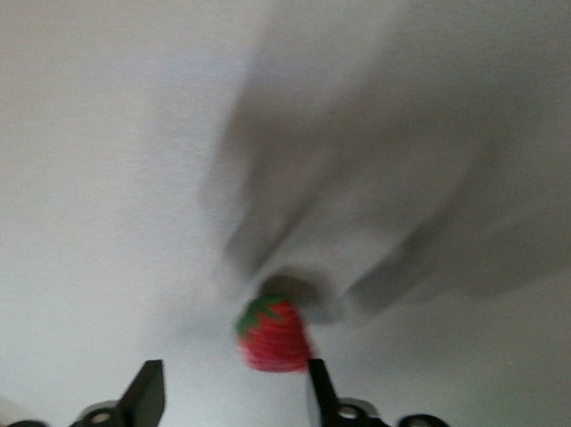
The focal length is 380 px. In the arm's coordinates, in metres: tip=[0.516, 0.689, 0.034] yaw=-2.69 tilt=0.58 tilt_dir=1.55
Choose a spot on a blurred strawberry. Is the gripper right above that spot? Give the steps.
Blurred strawberry: at (276, 337)
Going straight down, the gripper lands at: (239, 362)
Gap right in the picture ≈ 0.016 m
Gap up in the picture ≈ 0.019 m
Picture right, in the arm's axes = (cos(yaw), sin(yaw)) = (cos(-2.69), sin(-2.69)) = (-0.900, -0.436)
Picture up, in the arm's axes = (-sin(yaw), cos(yaw)) = (0.436, -0.900)
Move = gap right × picture right + gap up × picture up = 0.016 × (-0.900, -0.436) + 0.019 × (0.436, -0.900) = (-0.006, -0.024) m
New position = tip + move = (0.516, 0.689) + (-0.006, -0.024) = (0.510, 0.665) m
Length of the move = √((-0.006)² + (-0.024)²) = 0.025 m
Lined up (within 0.02 m)? 0.025 ≥ 0.02, so no
